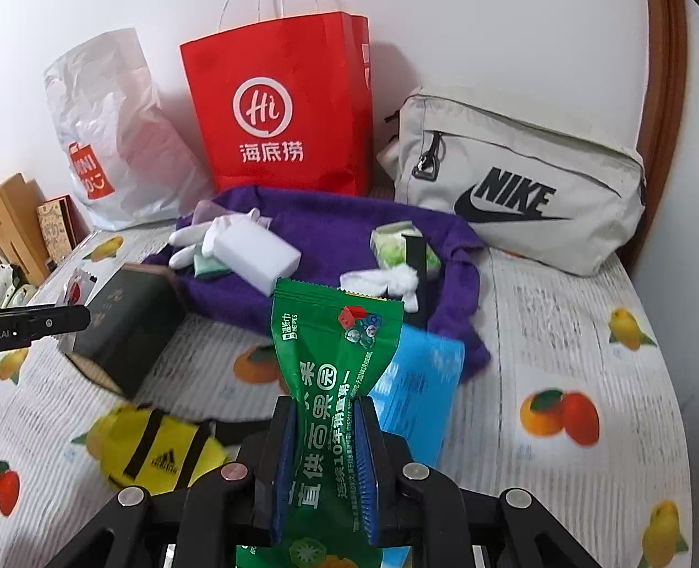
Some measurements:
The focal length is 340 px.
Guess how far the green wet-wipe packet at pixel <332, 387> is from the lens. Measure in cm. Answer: 11.8 centimeters
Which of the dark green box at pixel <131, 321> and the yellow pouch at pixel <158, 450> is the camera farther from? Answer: the dark green box
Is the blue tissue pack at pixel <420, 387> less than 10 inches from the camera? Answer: yes
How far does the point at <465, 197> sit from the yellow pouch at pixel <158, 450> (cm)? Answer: 39.9 centimeters
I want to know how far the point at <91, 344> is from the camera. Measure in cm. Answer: 22.1 centimeters
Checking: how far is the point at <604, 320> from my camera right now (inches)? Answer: 12.1 inches
